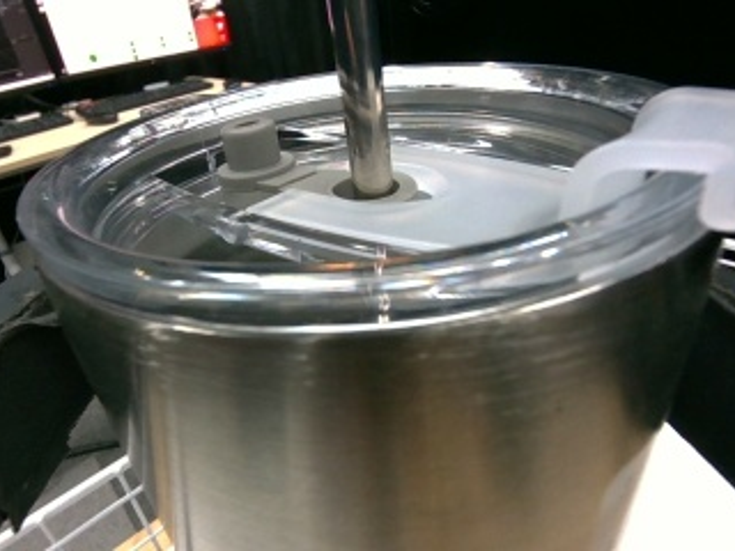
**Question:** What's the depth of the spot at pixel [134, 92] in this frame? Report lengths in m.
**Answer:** 1.64

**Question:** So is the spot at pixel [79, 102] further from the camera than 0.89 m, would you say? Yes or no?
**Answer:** yes

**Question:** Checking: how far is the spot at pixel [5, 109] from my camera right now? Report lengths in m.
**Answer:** 1.48

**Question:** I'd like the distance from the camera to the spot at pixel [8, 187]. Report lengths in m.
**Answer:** 1.49

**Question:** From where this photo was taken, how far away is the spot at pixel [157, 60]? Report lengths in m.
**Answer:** 1.66

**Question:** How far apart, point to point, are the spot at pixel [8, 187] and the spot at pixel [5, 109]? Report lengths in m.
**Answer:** 0.24

